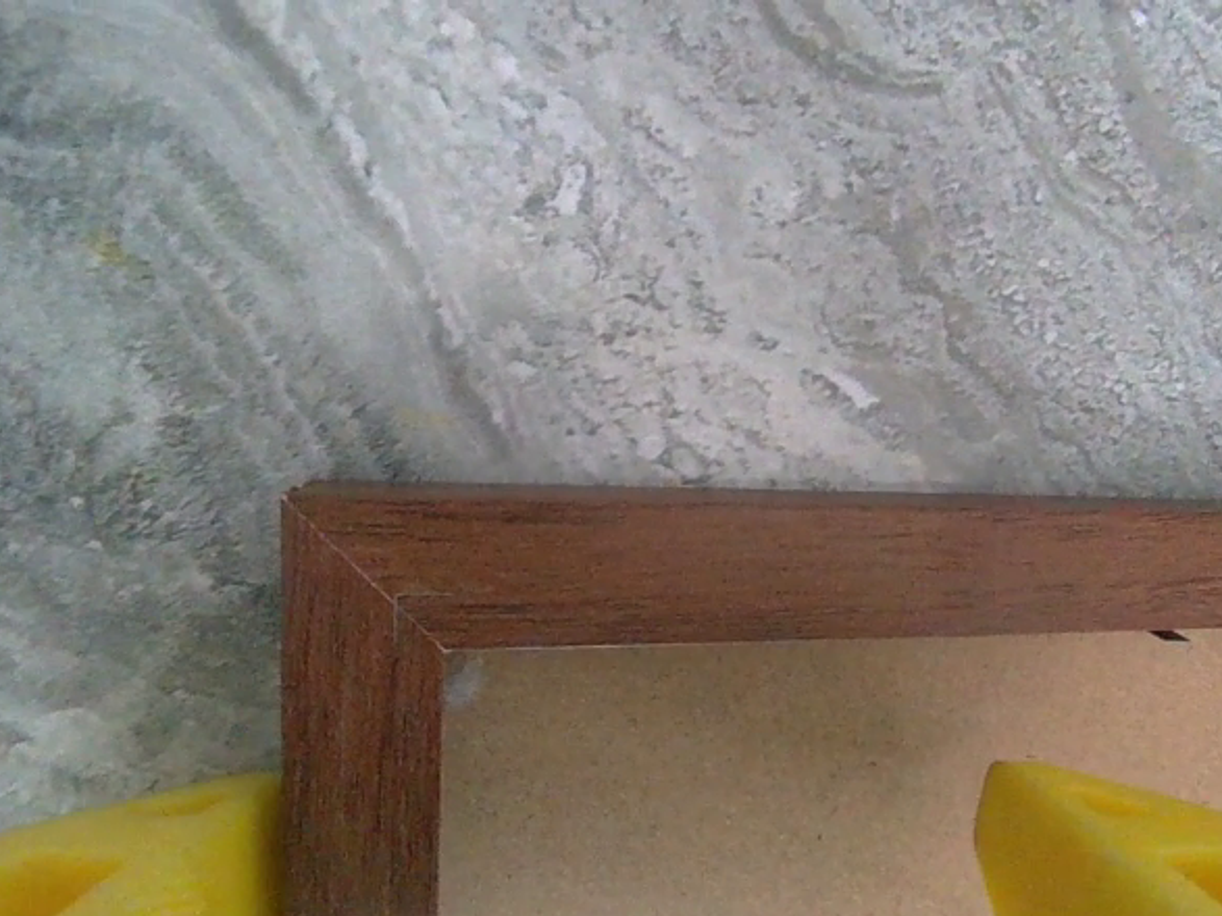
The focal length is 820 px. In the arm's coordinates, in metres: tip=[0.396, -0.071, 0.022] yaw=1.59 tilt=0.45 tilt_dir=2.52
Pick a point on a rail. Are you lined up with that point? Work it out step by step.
Rail: at (794, 569)
Where the gripper would land: (639, 793)
Error right in the image ~ 0.014 m
Error up in the image ~ 0.028 m
Image right, in the arm's axes = (cos(yaw), sin(yaw)) = (cos(1.59), sin(1.59)) = (-0.019, 1.000)
Image up, in the arm's axes = (-sin(yaw), cos(yaw)) = (-1.000, -0.019)
Move = error right * image right + error up * image up = 0.014 * (-0.019, 1.000) + 0.028 * (-1.000, -0.019) = (-0.028, 0.013) m
New position = tip + move = (0.396, -0.071) + (-0.028, 0.013) = (0.368, -0.058) m
Distance to move = sqrt((-0.028)**2 + 0.013**2) = 0.031 m
Lined up (within 0.02 m)? 0.031 >= 0.02, so no
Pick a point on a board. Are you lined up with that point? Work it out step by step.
Board: at (752, 815)
Where the gripper would land: (639, 793)
Error right in the image ~ 0.015 m
Error up in the image ~ -0.005 m
Image right, in the arm's axes = (cos(yaw), sin(yaw)) = (cos(1.59), sin(1.59)) = (-0.019, 1.000)
Image up, in the arm's axes = (-sin(yaw), cos(yaw)) = (-1.000, -0.019)
Move = error right * image right + error up * image up = 0.015 * (-0.019, 1.000) + (-0.005) * (-1.000, -0.019) = (0.005, 0.015) m
New position = tip + move = (0.396, -0.071) + (0.005, 0.015) = (0.401, -0.056) m
Distance to move = sqrt(0.005**2 + 0.015**2) = 0.016 m
Lined up (within 0.02 m)? 0.016 < 0.02, so yes
